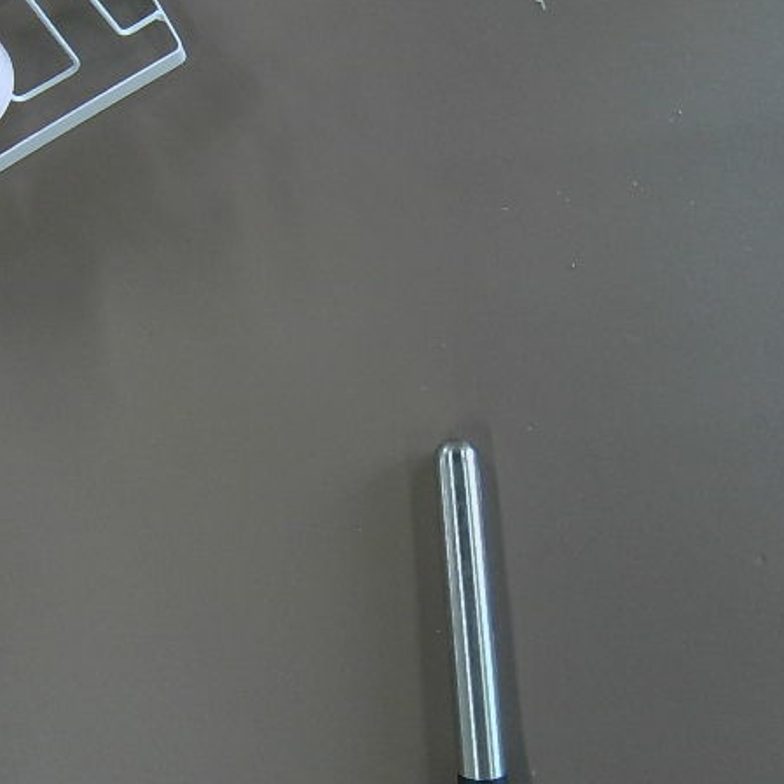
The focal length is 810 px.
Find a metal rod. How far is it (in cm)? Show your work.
Pixel: (458, 465)
Endpoints: (450, 613), (494, 610)
Span in the image = √((494 - 450)² + (613 - 610)²) = 44 px
True span ≈ 2.3 cm
Distance from the camera = focal length × true span / span in the image = 810 × 2.3 / 44 = 42.3 cm
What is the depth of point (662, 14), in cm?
47.0
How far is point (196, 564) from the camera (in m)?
0.456
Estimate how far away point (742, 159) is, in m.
0.460
